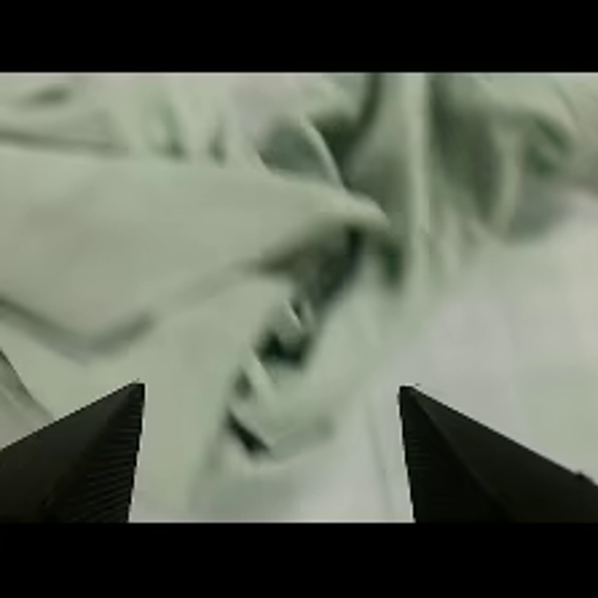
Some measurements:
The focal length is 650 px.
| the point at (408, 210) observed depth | 33.5 centimeters |
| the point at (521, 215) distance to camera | 34.2 centimeters |
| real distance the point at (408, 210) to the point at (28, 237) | 19.0 centimeters |
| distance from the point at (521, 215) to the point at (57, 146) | 24.2 centimeters |
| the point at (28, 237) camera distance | 30.6 centimeters |
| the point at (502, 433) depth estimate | 31.1 centimeters |
